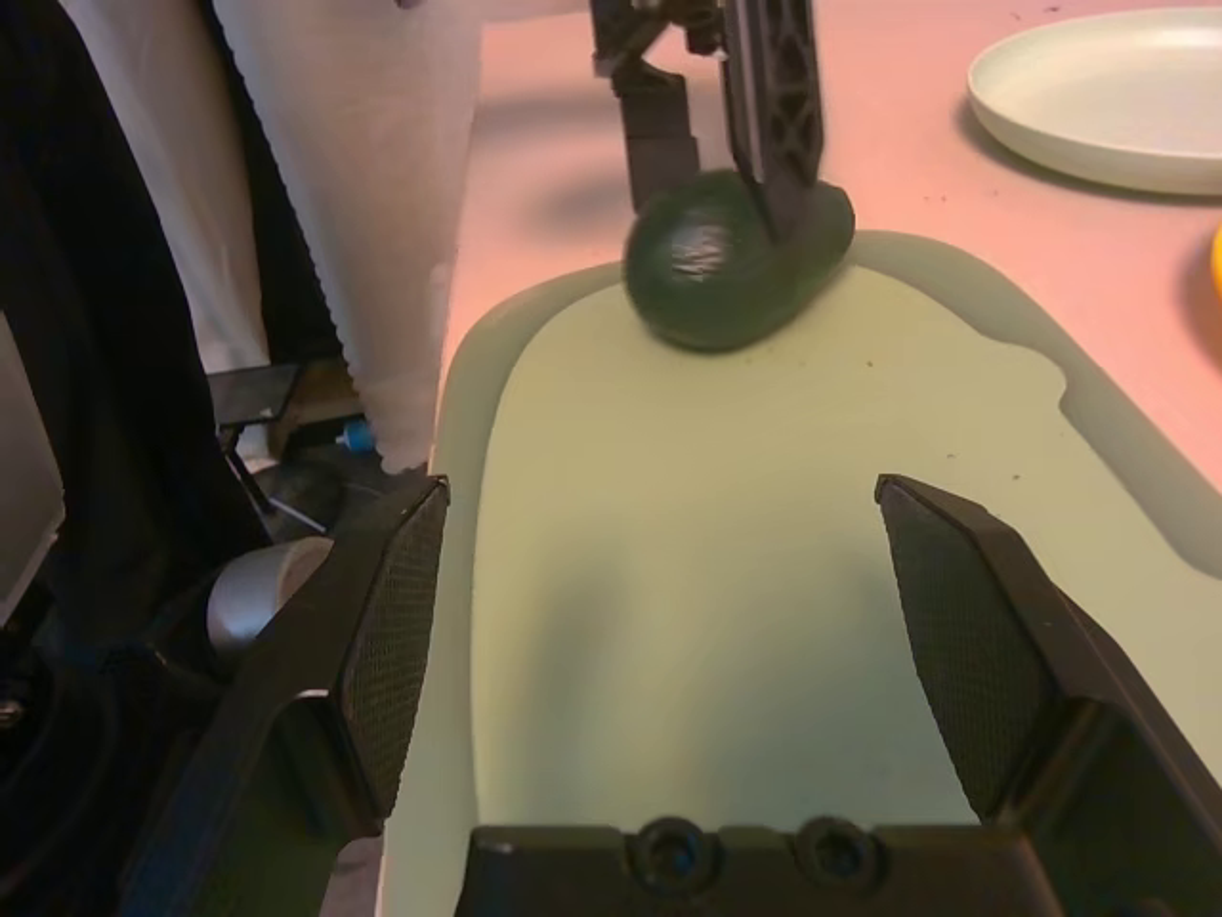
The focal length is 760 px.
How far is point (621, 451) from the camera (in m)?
0.236
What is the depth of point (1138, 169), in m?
0.302
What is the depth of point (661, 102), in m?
0.295
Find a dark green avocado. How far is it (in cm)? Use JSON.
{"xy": [711, 285], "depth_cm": 25.6}
